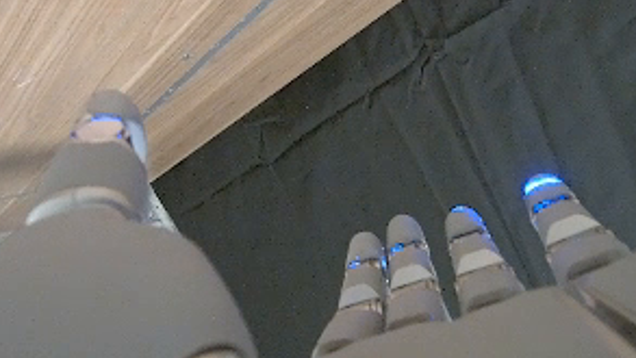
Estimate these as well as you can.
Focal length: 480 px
<question>If I'm looking through this camera, how far away is pixel (307, 239)? Tell me briefly.</question>
<answer>Around 40.0 inches.</answer>
<question>checking depth order, pixel (359, 120) or pixel (33, 55) nearer the camera? Answer in a sentence.</question>
<answer>The nearer one is pixel (33, 55).</answer>
<question>What's the difference between how far pixel (298, 161) is and how far pixel (502, 207) is from the camera? Tell me briefly.</question>
<answer>By about 6.3 inches.</answer>
<question>Estimate the distance between the camera and pixel (320, 278). Answer in a sentence.</question>
<answer>It's 40.5 inches away.</answer>
<question>What depth would a depth sensor at the camera report for pixel (120, 57)? Tell me briefly.</question>
<answer>19.4 inches, roughly.</answer>
<question>How distant is pixel (502, 207) from pixel (359, 120)? Answer in a sentence.</question>
<answer>The distance is about 10.9 inches.</answer>
